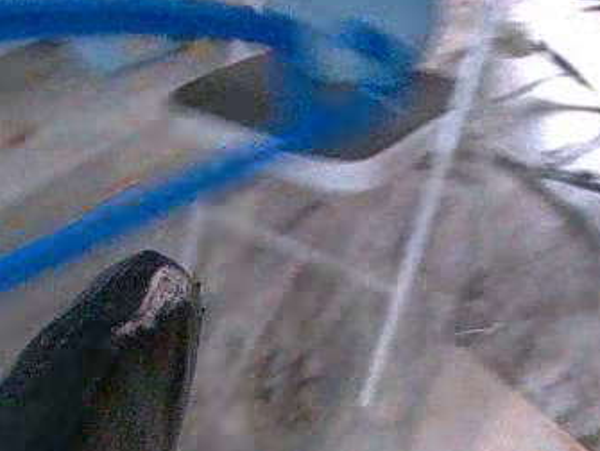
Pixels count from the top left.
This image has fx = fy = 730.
Query: How far does the camera sit from the surface at (455, 391)? Answer in a sentence.
Result: It's about 104.6 centimeters away.
Query: Estimate the distance between the camera and the surface at (137, 331). Tell me briefly.
Result: About 7.9 centimeters.
Query: Camera distance of the surface at (574, 446)? Tell me briefly.
Result: Maybe 94.5 centimeters.
Query: Give the depth of the surface at (341, 373) relative to the camera. Tell me briefly.
Result: About 108.9 centimeters from the camera.
Query: Compared with the surface at (42, 362), is the surface at (208, 450) closer to the camera? Reply YES or NO.
Result: NO
Query: In this picture, how far from the camera is the surface at (285, 339)? Tell me briefly.
Result: Estimated at 115.3 centimeters.
Query: how far away is the surface at (42, 362) from the surface at (137, 331)
Tell me briefly.
Result: ~1.0 centimeters
